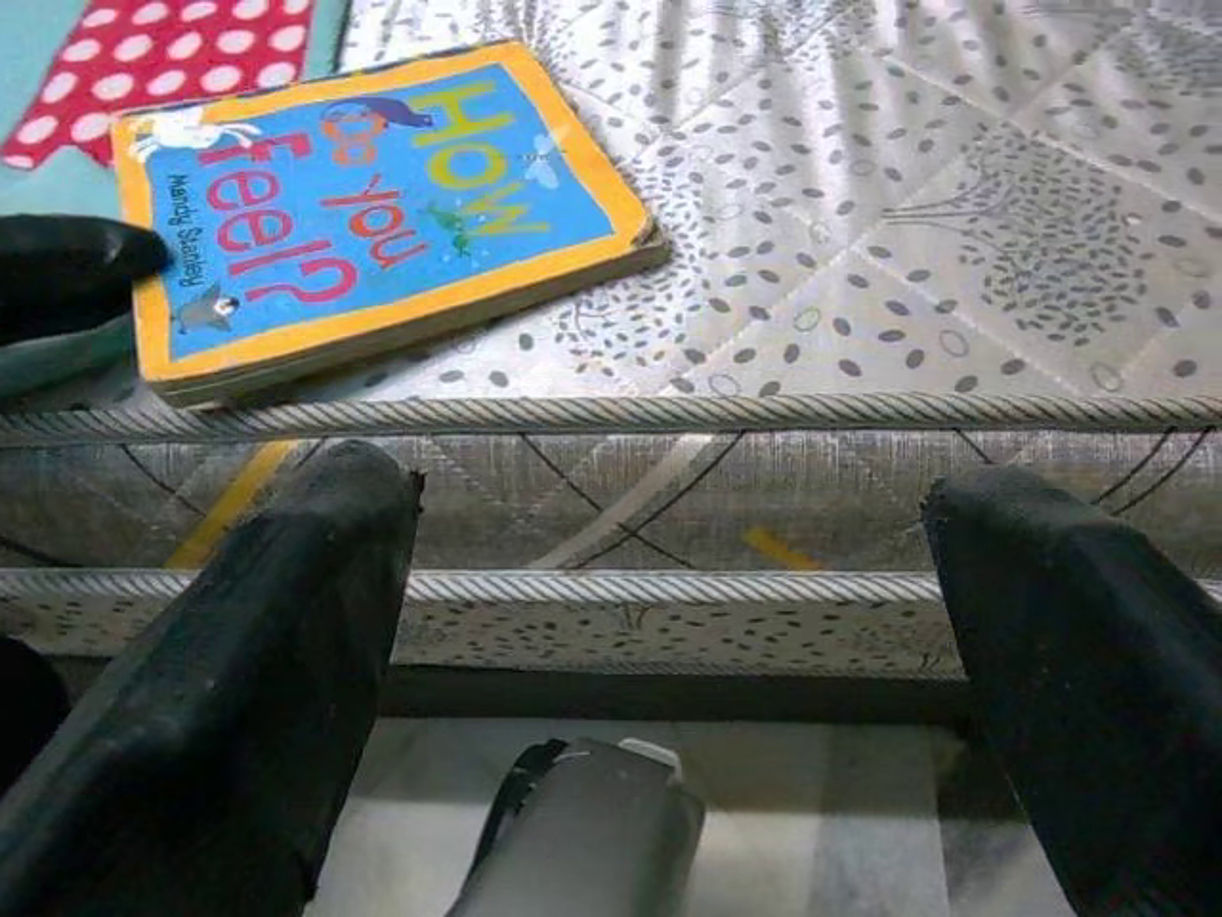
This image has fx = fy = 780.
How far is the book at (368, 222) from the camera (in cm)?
30.1
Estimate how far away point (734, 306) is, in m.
0.276
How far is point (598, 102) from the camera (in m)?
0.342
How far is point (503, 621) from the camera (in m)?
0.311
